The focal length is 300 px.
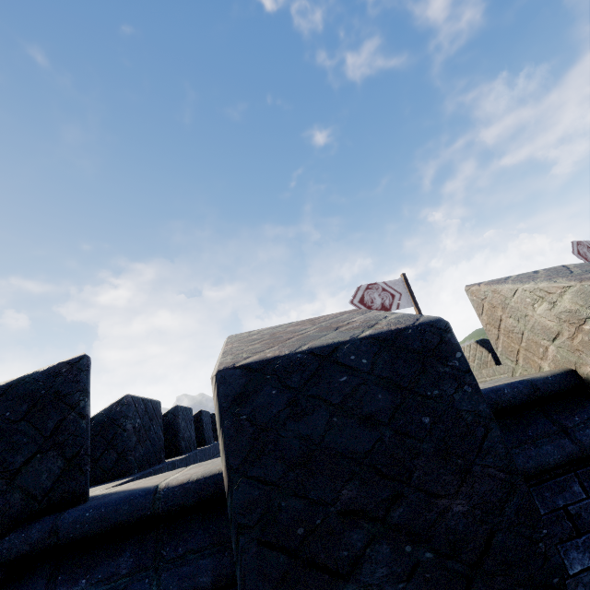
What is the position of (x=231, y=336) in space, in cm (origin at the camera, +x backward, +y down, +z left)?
(-268, 37, 57)

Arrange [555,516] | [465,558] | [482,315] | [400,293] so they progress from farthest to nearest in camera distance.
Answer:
[400,293]
[482,315]
[555,516]
[465,558]

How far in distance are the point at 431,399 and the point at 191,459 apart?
530cm

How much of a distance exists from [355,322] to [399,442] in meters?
0.88

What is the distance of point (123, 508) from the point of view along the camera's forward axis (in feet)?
5.40

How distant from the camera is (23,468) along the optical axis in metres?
1.72

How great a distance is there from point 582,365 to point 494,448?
1388 millimetres

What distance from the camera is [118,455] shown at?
367 cm

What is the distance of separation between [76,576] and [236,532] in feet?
3.40

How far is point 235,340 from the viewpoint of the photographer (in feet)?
7.68

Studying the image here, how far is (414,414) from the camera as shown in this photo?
57.6 inches

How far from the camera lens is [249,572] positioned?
45.9 inches

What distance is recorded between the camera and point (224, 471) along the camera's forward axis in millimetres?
1323

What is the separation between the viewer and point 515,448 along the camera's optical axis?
6.26ft

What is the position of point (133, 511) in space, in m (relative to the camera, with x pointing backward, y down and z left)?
(-1.64, 1.20, 0.90)

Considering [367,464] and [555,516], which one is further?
[555,516]

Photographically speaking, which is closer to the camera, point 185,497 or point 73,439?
point 185,497

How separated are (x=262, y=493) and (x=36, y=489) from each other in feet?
4.83

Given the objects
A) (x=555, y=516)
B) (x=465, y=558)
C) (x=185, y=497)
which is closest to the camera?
(x=465, y=558)

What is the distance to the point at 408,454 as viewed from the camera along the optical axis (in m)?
1.39

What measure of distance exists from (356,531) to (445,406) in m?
0.71

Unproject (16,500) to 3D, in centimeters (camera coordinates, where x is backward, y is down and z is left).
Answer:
(-165, 115, 156)

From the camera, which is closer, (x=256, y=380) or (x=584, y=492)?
(x=256, y=380)
